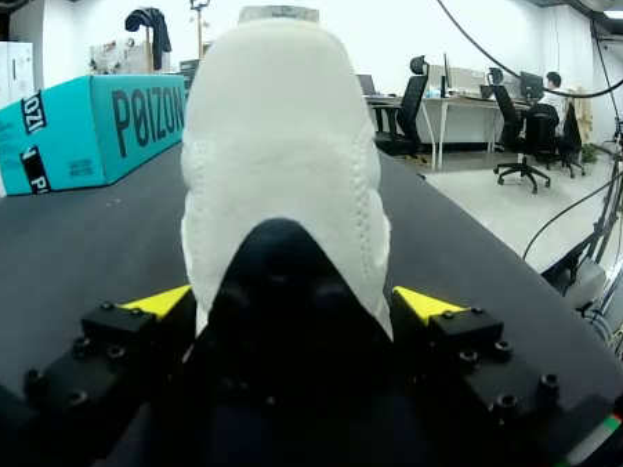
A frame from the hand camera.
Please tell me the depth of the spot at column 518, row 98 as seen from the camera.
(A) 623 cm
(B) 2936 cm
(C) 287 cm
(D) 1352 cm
(C) 287 cm
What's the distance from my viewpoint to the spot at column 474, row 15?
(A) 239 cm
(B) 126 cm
(A) 239 cm
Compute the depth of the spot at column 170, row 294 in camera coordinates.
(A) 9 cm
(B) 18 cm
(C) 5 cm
(A) 9 cm
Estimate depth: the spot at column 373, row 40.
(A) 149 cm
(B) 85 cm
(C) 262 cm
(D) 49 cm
(C) 262 cm
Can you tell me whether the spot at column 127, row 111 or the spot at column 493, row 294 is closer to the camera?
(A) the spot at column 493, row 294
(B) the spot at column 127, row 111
(A) the spot at column 493, row 294
